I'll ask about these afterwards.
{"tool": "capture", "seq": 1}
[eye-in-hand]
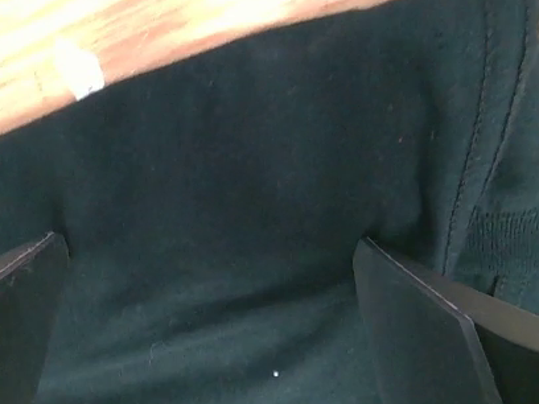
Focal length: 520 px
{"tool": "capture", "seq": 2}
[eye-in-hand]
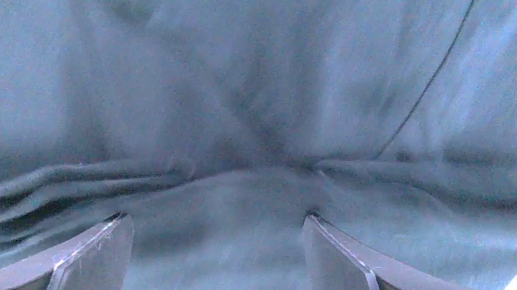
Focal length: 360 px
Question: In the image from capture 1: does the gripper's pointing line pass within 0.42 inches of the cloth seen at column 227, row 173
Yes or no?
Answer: no

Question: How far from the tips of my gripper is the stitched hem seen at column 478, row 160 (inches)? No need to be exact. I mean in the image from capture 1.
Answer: 3

